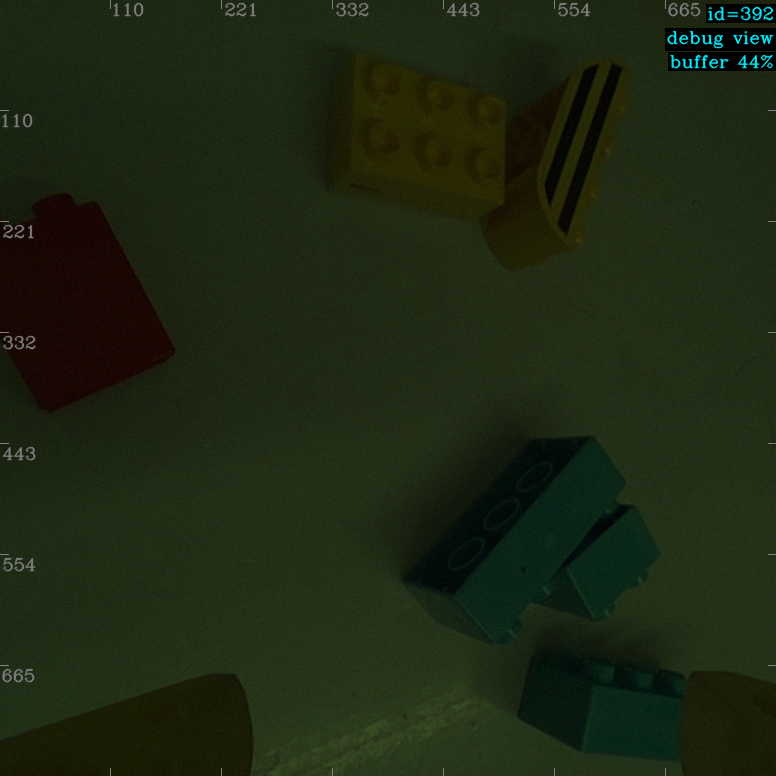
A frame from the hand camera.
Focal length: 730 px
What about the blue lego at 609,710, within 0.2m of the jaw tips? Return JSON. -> {"value": true}
